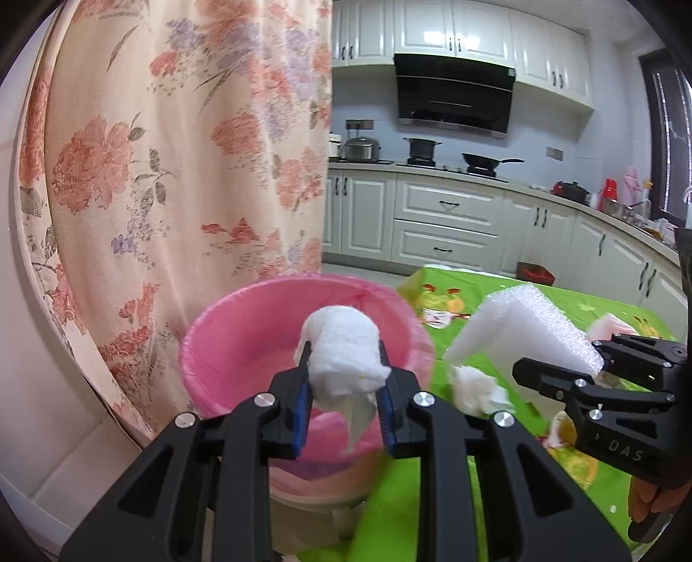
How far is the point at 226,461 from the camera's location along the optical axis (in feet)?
0.165

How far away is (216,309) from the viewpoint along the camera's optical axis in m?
0.290

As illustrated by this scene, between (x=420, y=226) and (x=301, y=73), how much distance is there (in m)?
1.429

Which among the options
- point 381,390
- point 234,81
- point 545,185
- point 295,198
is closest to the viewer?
point 381,390

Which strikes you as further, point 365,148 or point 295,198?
point 365,148

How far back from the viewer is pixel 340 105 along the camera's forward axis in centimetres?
202.2

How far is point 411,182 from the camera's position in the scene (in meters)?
1.639

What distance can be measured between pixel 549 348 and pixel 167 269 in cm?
40.4

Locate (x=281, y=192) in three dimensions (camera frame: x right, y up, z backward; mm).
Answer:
(-127, 187, -505)

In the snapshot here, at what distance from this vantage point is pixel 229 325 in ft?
1.023

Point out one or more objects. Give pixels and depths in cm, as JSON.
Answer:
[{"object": "foam", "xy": [523, 332], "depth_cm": 13.0}, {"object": "floral curtain", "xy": [173, 172], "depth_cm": 27.6}, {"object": "pink-lined trash bin", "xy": [242, 342], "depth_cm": 33.8}, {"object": "crumpled white paper wad", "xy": [344, 359], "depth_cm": 9.2}]

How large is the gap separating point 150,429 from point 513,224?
195.2 cm

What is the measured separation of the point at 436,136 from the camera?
187.0 centimetres

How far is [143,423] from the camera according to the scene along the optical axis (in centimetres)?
21.7

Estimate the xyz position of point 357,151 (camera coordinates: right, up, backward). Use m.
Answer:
(0.097, 1.021, -1.859)

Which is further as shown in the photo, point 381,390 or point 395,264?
point 395,264

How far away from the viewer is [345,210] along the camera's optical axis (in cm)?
187.9

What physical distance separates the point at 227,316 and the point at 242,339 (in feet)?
0.147
